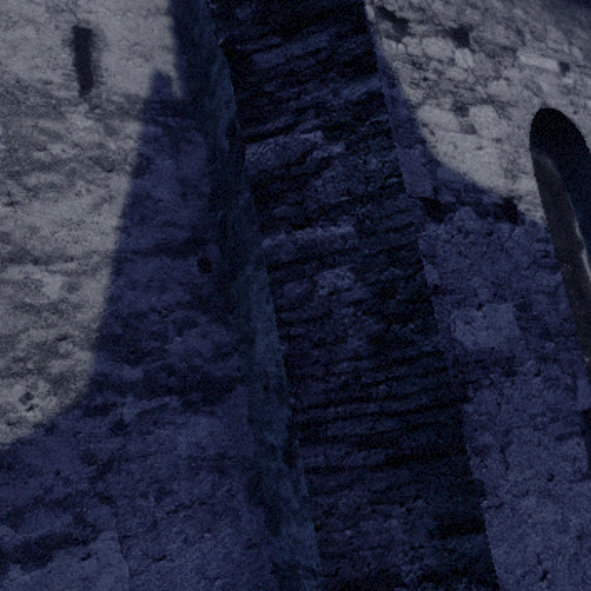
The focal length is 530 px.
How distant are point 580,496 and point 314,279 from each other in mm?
2744

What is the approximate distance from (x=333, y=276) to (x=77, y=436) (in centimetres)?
332

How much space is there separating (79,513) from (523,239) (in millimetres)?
4115

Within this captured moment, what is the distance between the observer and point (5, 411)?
14.4ft

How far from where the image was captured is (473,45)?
4.45 m

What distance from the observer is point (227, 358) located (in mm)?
5263

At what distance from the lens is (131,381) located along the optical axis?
484 cm

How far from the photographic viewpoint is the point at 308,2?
94.2 inches

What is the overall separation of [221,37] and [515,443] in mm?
2909

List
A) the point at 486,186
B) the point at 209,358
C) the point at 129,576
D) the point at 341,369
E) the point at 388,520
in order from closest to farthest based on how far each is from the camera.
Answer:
the point at 388,520 → the point at 341,369 → the point at 486,186 → the point at 129,576 → the point at 209,358

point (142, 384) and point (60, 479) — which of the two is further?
point (142, 384)

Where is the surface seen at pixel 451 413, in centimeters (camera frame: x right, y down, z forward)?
(57, 43, 188)

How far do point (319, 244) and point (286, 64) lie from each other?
0.85 m

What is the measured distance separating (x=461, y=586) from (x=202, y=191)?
476 cm

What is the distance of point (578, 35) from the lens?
17.3 ft

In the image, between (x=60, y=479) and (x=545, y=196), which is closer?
(x=60, y=479)

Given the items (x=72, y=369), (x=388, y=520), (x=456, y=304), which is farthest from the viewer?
(x=72, y=369)

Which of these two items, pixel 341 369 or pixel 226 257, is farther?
pixel 226 257

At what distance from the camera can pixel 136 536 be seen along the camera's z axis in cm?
444

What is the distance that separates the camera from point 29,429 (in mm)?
4415

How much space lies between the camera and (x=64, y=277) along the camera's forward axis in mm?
4910

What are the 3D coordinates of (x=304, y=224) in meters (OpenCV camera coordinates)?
(0.05, -0.28, 2.23)

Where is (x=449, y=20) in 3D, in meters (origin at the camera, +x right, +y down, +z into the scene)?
(1.27, -2.22, 4.40)
